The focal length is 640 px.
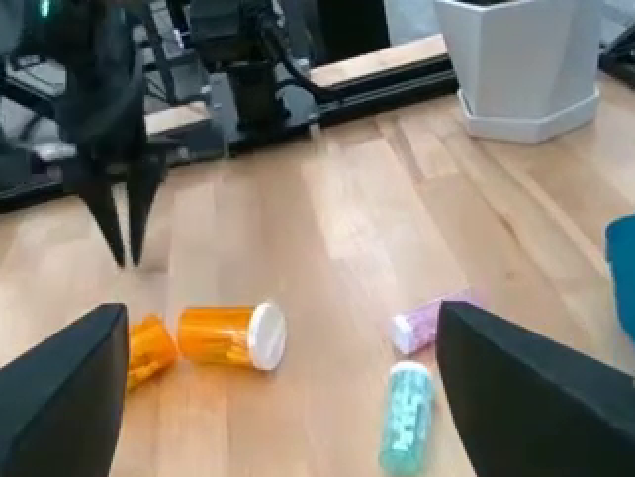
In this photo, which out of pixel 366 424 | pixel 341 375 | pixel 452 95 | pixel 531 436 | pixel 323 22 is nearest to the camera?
pixel 531 436

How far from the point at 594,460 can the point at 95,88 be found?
1.392 ft

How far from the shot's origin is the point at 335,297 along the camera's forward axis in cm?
50.5

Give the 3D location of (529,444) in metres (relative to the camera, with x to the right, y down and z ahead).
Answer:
(0.027, 0.027, 0.087)

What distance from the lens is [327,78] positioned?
878 millimetres

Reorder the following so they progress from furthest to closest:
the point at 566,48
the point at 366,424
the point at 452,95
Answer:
the point at 452,95 > the point at 566,48 > the point at 366,424

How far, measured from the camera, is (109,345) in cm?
8.5

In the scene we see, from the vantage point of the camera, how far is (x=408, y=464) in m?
0.36

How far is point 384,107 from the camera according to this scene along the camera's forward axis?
0.76 metres

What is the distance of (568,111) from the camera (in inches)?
24.52

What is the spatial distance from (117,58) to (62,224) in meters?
0.32

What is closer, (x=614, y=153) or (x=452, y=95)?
(x=614, y=153)

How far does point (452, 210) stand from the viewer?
0.57 m

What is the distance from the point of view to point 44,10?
0.39m

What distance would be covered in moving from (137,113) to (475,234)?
0.29 m

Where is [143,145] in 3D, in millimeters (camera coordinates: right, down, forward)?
(-139, -74, 491)

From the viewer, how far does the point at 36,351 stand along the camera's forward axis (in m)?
0.08

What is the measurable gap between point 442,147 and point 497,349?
593 millimetres

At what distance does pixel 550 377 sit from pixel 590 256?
0.45m

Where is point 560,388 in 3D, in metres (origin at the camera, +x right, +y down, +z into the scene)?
(0.028, 0.018, 0.079)

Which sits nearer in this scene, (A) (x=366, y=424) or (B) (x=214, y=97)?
(A) (x=366, y=424)

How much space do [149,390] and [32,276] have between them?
0.24 m

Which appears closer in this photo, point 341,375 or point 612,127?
point 341,375
